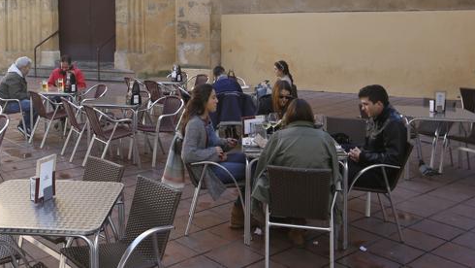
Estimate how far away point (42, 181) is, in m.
2.998
